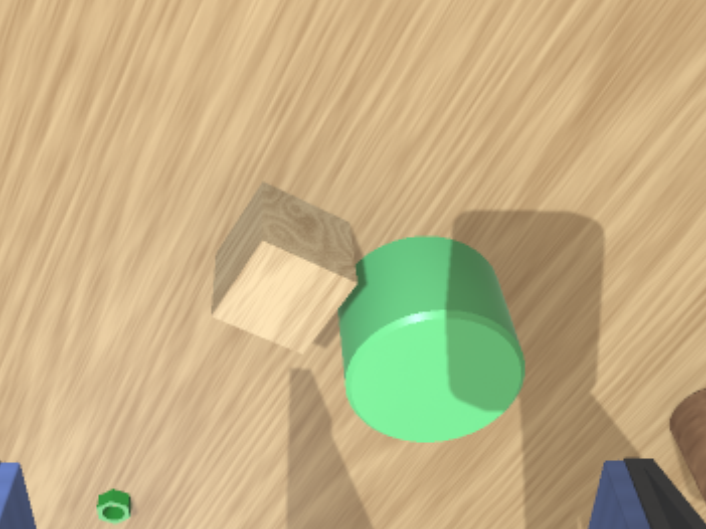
In this picture, how far from the camera is the cylinder at 429,340? About 8.4 in.
So how far away from us is the block at 282,268 in this picture? About 8.1 in.
From where the camera is, is the point at 123,453 the more distant one compared to the point at 407,403? True or false? True.
Where along the depth axis is the point at 328,455, counting from the camera? About 11.1 in.
depth from camera for the point at 308,238 About 8.4 in.
Measure how far the point at 407,403 and the point at 13,173 are from each other. About 4.3 in.
In this picture, how far from the camera is the point at 13,173? About 8.4 in.
Estimate, in the real 3D scene, the distance from the point at 328,455 to the cylinder at 429,340. About 3.3 in.
